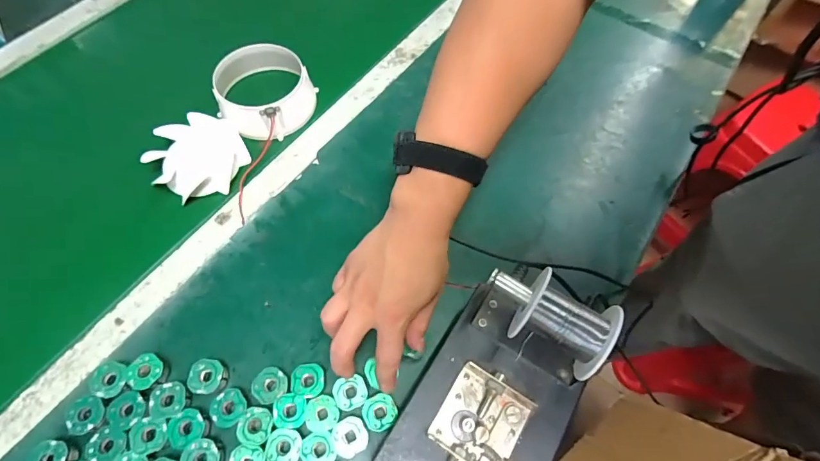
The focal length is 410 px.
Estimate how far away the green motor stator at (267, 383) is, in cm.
38.8
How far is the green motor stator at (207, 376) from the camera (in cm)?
39.4
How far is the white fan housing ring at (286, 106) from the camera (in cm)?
54.4
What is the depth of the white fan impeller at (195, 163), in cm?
50.2
